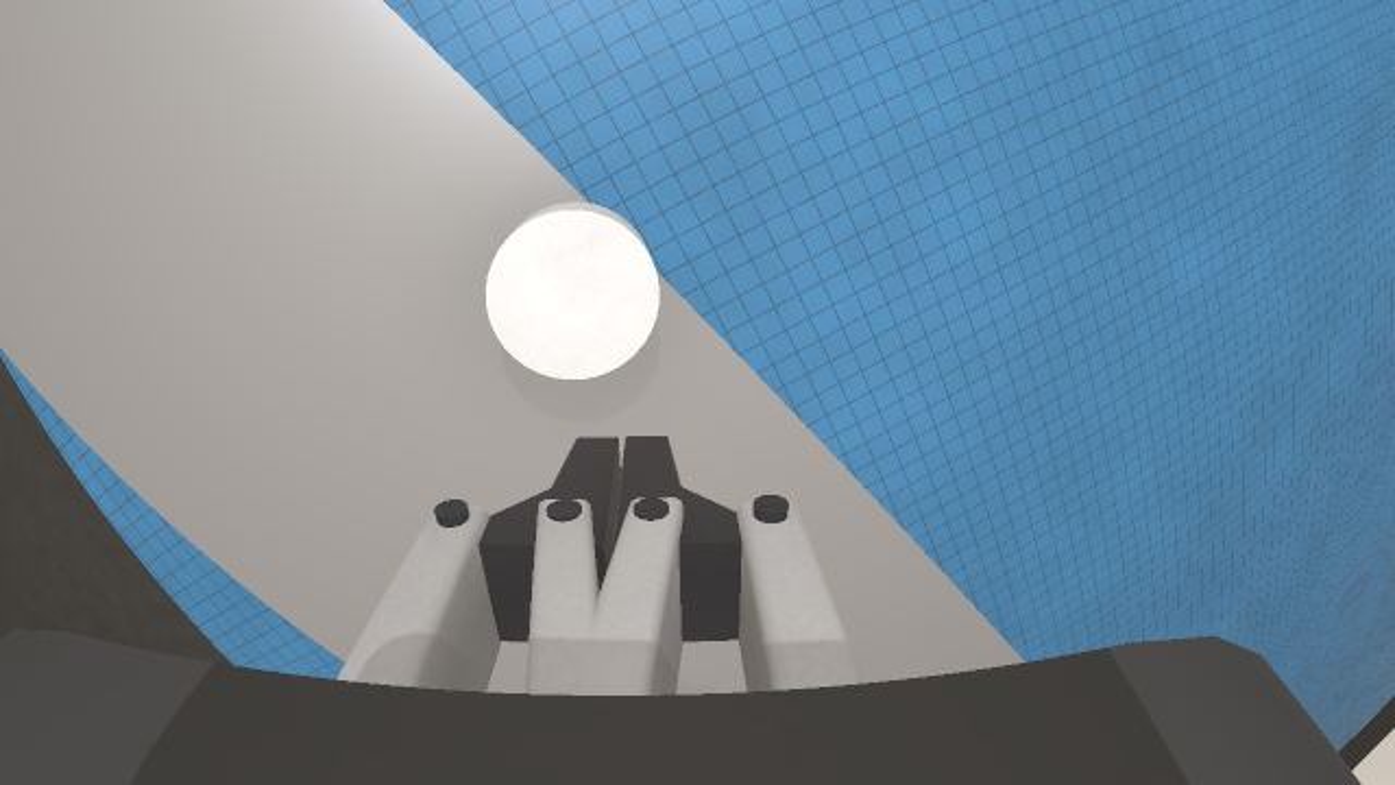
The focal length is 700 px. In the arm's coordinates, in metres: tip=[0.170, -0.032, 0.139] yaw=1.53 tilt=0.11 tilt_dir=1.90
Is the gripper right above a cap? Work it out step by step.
Cap: pixel (572, 291)
Going straight down, the gripper lands at: (613, 330)
Offset right in the picture ~ -0.011 m
Offset up in the picture ~ 0.013 m
Picture right, in the arm's axes = (cos(yaw), sin(yaw)) = (cos(1.53), sin(1.53)) = (0.041, 0.999)
Picture up, in the arm's axes = (-sin(yaw), cos(yaw)) = (-0.999, 0.041)
Move = offset right * picture right + offset up * picture up = -0.011 * (0.041, 0.999) + 0.013 * (-0.999, 0.041) = (-0.013, -0.010) m
Goal = tip + move = (0.170, -0.032) + (-0.013, -0.010) = (0.157, -0.042) m
Length of the move = sqrt((-0.013)**2 + (-0.010)**2) = 0.016 m
Lined up (within 0.02 m)? 0.016 < 0.02, so yes
